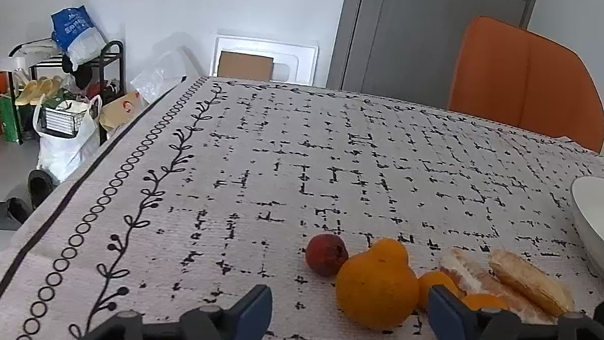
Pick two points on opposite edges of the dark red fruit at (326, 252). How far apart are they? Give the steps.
True size: about 2.5 cm
Endpoints: (312, 272), (338, 236)
Size in the image = sqrt((338 - 312)^2 + (272 - 236)^2) = 44 px
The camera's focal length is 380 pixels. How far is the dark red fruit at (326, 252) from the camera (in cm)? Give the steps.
Depth = focal length * true size / size in the image = 380 * 2.5 / 44 = 21.6 cm
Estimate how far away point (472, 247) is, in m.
0.27
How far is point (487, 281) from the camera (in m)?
0.21
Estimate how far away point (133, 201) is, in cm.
22.1
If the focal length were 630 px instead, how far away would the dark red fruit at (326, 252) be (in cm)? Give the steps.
Depth = focal length * true size / size in the image = 630 * 2.5 / 44 = 35.8 cm
